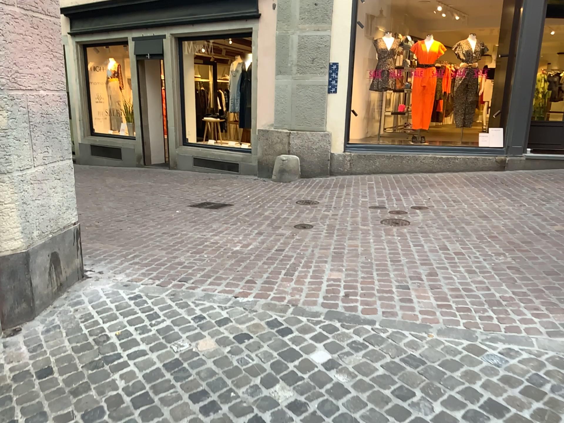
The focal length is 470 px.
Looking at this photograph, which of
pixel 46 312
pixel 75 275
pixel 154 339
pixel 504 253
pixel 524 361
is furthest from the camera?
pixel 504 253

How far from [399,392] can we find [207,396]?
0.85 m

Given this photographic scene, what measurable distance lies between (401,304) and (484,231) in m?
1.96

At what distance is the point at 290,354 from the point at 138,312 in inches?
40.6

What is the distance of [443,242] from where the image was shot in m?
4.11

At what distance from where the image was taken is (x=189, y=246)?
13.7 ft

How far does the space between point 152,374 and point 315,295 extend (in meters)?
1.18

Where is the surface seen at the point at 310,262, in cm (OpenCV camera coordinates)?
(26, 40, 370)

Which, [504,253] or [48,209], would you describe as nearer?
[48,209]

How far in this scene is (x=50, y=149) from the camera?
2.93 m

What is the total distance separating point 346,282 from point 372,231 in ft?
4.58

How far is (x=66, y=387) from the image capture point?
2.19m

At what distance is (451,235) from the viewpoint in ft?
14.1

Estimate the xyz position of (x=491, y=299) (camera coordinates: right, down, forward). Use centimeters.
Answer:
(132, 54, 291)

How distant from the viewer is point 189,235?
14.9 ft

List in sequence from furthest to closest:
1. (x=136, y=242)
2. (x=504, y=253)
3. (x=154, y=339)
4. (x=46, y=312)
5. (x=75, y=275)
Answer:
(x=136, y=242)
(x=504, y=253)
(x=75, y=275)
(x=46, y=312)
(x=154, y=339)

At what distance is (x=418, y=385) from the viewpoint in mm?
2096

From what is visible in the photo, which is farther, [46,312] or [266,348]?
[46,312]

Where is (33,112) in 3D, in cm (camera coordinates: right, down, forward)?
(-143, -58, 275)

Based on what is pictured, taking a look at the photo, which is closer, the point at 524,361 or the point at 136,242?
the point at 524,361

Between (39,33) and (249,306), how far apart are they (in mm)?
2046

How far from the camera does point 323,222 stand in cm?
494

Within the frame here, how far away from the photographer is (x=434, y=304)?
2865 millimetres
